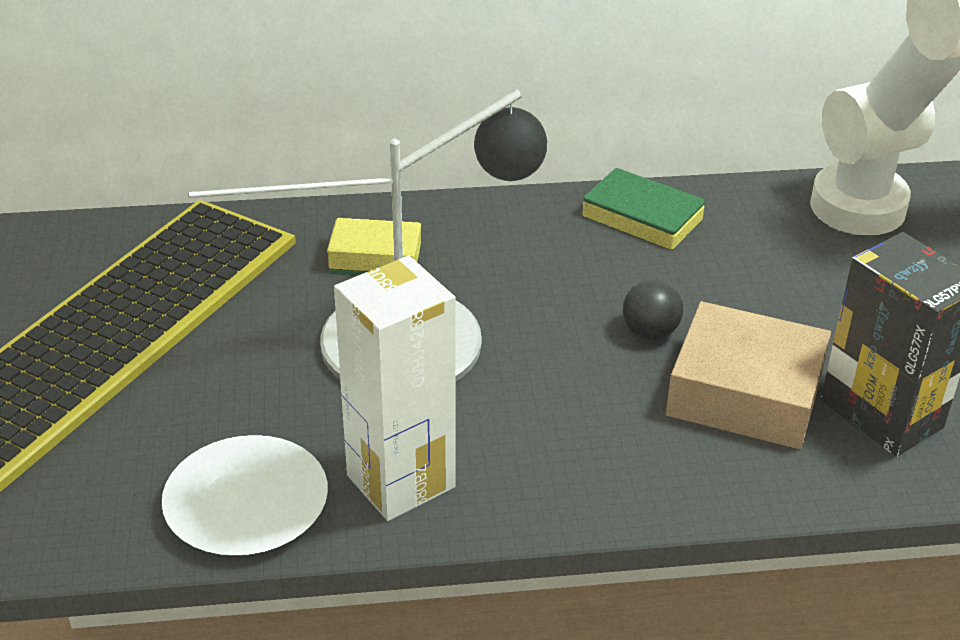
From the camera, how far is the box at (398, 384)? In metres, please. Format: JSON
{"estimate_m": 1.10}
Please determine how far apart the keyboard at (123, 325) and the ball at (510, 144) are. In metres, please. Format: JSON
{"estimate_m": 0.43}
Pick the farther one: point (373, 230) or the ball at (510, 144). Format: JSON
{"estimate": "point (373, 230)"}
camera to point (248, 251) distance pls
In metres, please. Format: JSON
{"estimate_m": 1.45}
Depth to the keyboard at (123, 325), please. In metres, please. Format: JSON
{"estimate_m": 1.36}
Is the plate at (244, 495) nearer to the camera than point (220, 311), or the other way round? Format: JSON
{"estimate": "plate at (244, 495)"}
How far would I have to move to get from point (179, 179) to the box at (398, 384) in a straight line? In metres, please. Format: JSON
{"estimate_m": 0.74}
